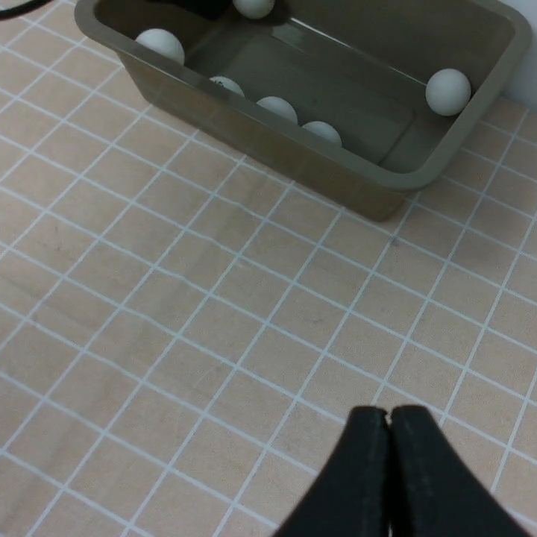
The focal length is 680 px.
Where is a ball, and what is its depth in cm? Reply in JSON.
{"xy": [450, 86], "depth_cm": 58.1}
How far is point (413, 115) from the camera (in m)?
0.607
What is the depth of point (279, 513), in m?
0.423
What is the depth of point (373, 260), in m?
0.526
